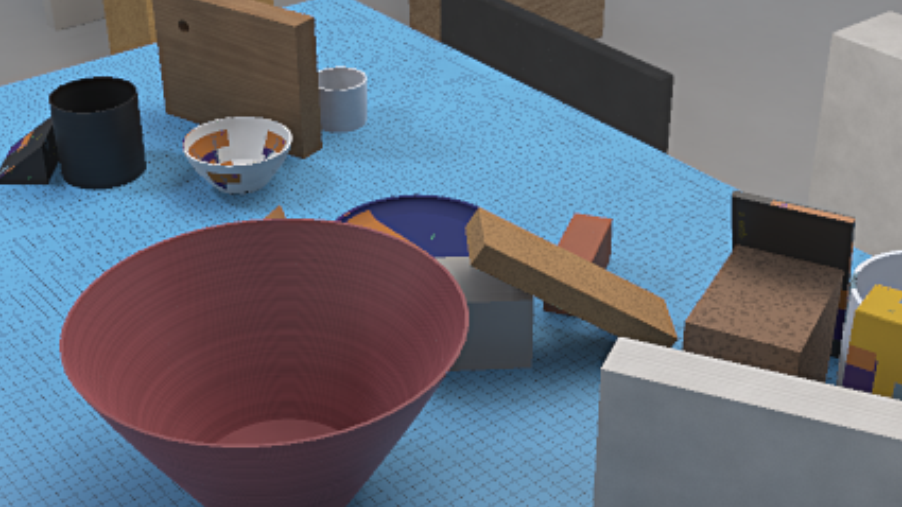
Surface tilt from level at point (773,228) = 71°
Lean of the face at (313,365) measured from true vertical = 31°
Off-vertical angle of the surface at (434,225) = 90°
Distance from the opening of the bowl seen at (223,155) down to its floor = 0.029 metres
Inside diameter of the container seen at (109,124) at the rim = 0.066 metres
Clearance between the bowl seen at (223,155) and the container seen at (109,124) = 0.039 metres
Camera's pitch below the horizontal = 31°
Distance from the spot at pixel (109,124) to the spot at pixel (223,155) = 0.097 metres
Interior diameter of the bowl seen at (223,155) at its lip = 0.082 metres
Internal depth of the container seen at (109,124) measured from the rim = 0.064 metres
